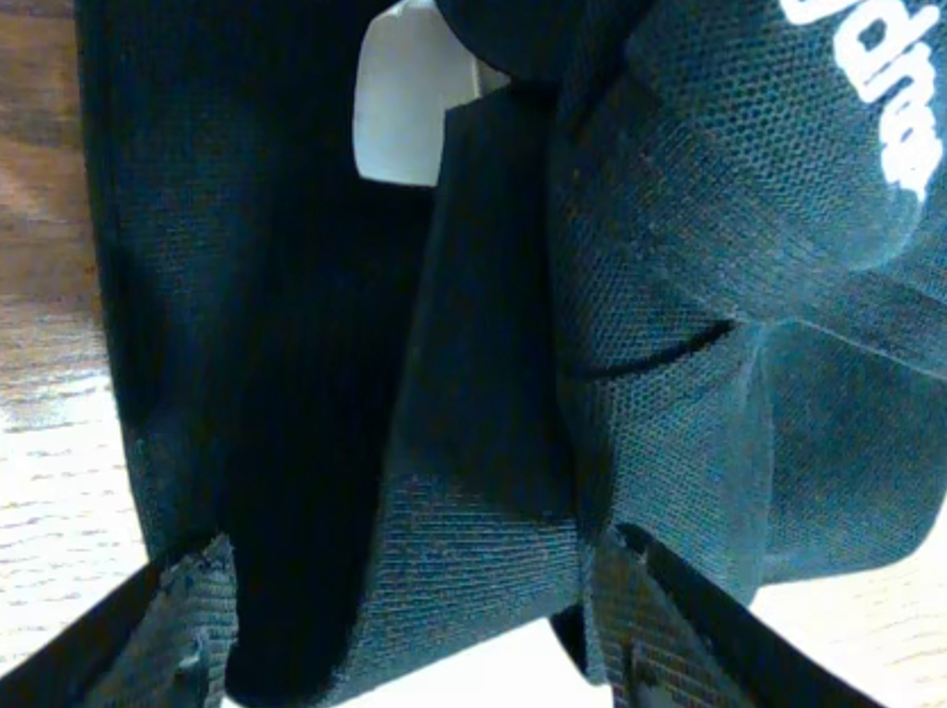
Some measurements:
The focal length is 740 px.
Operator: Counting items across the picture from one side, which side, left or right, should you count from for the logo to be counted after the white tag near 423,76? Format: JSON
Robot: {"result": "left"}
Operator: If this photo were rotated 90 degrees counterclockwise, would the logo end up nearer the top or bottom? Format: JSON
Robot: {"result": "top"}
